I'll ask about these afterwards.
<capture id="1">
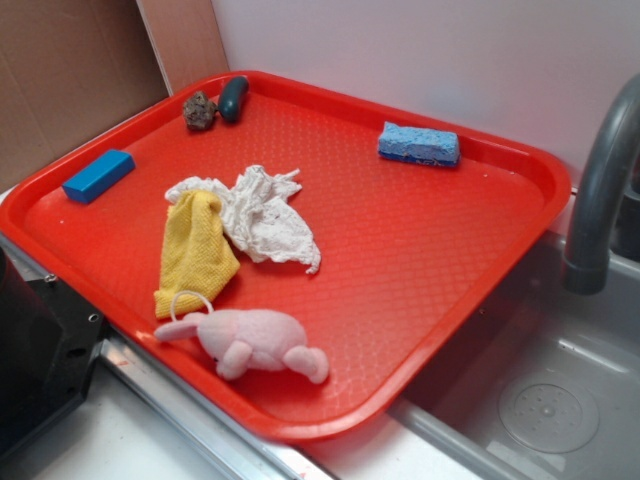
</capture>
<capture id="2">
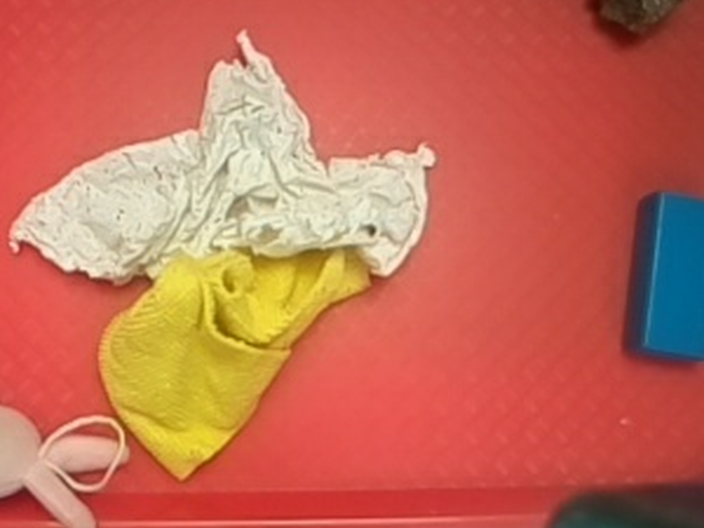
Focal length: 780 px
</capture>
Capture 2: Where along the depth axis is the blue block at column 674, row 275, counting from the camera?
32.1 cm
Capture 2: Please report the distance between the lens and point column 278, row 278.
28.6 cm
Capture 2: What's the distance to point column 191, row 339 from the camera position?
26.3 cm
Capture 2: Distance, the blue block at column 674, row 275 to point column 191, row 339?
19.3 cm
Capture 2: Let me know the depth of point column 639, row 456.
31.4 cm
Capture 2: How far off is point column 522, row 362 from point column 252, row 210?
12.3 cm
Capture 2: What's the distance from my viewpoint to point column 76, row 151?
31.0 cm
